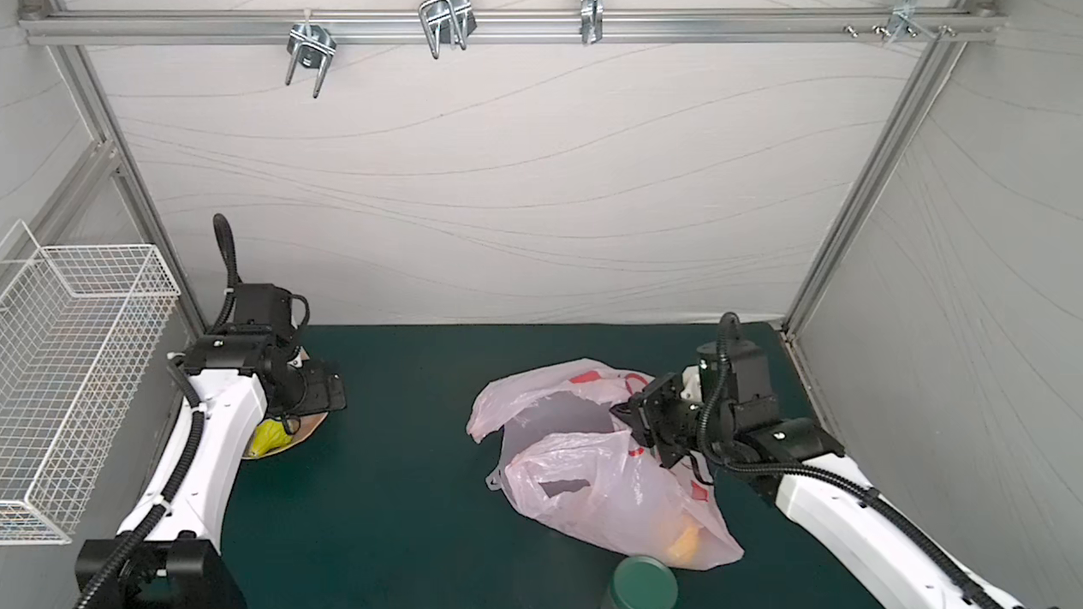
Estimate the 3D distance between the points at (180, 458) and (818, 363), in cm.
118.0
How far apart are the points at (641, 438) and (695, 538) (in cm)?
23.9
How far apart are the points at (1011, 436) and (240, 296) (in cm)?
94.1
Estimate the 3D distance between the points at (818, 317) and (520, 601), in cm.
82.0
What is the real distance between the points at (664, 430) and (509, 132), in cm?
52.6
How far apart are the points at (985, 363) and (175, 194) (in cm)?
122.3
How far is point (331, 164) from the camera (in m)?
1.007
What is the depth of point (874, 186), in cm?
101.8
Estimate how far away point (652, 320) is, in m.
1.237
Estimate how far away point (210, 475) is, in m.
0.500
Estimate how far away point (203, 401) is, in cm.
54.3
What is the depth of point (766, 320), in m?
1.284
